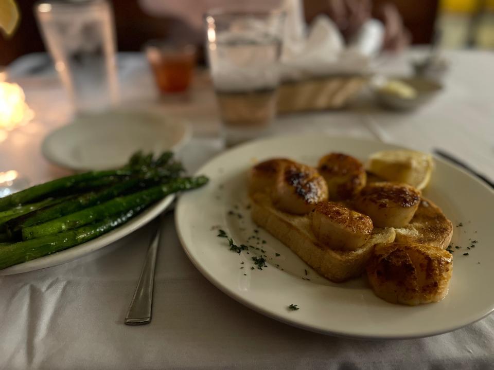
Prompt: Any idea how far the bread basket seen at [318, 93] is from the grilled asparagus spear seen at [111, 207]?
Response: Roughly 33.5 centimeters in a straight line.

Prompt: depth check: the bread basket vs the toasted bread slice seen at [311, 245], which is farther
Response: The bread basket is deeper.

Prompt: Checking: how far is the grilled asparagus spear seen at [111, 207] from my camera right now?
Response: Depth: 41.8 centimeters.

Prompt: How far away from the viewer does the water glass with condensation seen at [245, 70] sit?
Response: Looks like 56.8 centimeters.

